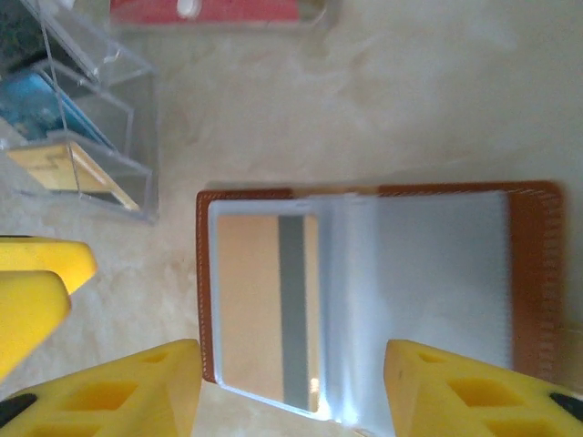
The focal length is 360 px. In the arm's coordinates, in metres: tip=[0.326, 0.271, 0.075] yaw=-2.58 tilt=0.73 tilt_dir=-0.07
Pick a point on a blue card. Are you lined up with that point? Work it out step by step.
Blue card: at (31, 100)
Where the gripper would land if lowered vertically: (374, 309)
Gap right in the image: about -0.181 m
Gap up in the image: about 0.099 m
Image right, in the arm's axes = (cos(yaw), sin(yaw)) = (cos(-2.58), sin(-2.58)) = (-0.846, -0.533)
Image up, in the arm's axes = (-sin(yaw), cos(yaw)) = (0.533, -0.846)
Move = gap right * image right + gap up * image up = -0.181 * (-0.846, -0.533) + 0.099 * (0.533, -0.846) = (0.206, 0.013) m
Target = tip + move = (0.326, 0.271) + (0.206, 0.013) = (0.532, 0.284) m
Length of the move = sqrt(0.206^2 + 0.013^2) = 0.206 m
Lined up (within 0.02 m)? 0.206 >= 0.02, so no
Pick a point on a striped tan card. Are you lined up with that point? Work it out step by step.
Striped tan card: at (264, 300)
Where the gripper would land if lowered vertically: (374, 309)
Gap right in the image: about -0.052 m
Gap up in the image: about -0.004 m
Image right, in the arm's axes = (cos(yaw), sin(yaw)) = (cos(-2.58), sin(-2.58)) = (-0.846, -0.533)
Image up, in the arm's axes = (-sin(yaw), cos(yaw)) = (0.533, -0.846)
Move = gap right * image right + gap up * image up = -0.052 * (-0.846, -0.533) + (-0.004) * (0.533, -0.846) = (0.042, 0.031) m
Target = tip + move = (0.326, 0.271) + (0.042, 0.031) = (0.368, 0.302) m
Length of the move = sqrt(0.042^2 + 0.031^2) = 0.052 m
Lined up (within 0.02 m)? 0.052 >= 0.02, so no
